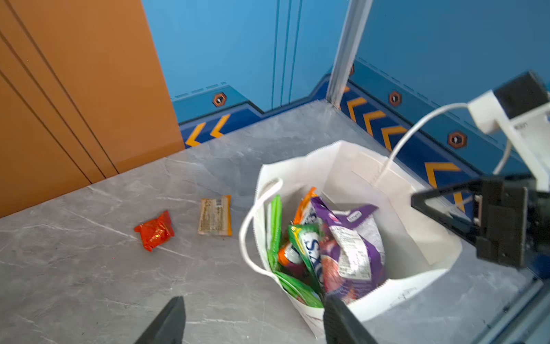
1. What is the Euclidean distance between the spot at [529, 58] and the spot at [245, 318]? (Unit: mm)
715 mm.
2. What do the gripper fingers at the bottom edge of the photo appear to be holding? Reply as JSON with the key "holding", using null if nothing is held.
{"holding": null}
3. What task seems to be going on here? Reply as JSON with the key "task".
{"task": "packing small packets into a white bag"}
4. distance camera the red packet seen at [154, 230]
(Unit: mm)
494 mm.
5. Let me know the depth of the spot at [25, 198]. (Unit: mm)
533 mm.
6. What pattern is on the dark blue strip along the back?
The dark blue strip has a row of yellow-orange chevrons.
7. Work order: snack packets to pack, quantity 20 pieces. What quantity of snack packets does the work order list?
The work order lists 20 pieces.
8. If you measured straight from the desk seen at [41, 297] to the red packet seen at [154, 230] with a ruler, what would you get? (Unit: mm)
241 mm.
